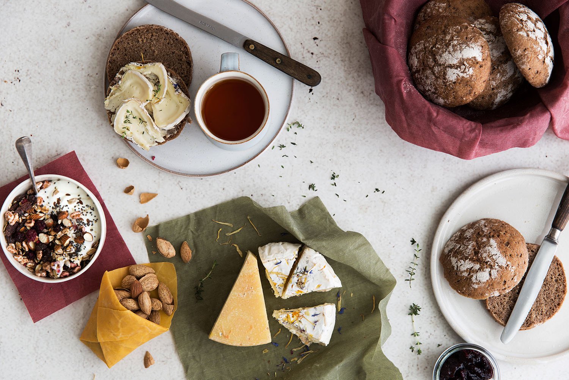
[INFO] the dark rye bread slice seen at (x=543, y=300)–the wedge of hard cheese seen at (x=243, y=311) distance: 346 millimeters
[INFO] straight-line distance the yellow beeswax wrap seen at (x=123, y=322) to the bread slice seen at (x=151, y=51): 300 millimeters
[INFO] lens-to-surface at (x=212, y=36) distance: 569 millimeters
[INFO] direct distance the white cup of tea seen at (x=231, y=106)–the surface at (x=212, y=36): 88 millimeters
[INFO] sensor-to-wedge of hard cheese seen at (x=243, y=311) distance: 577 millimeters
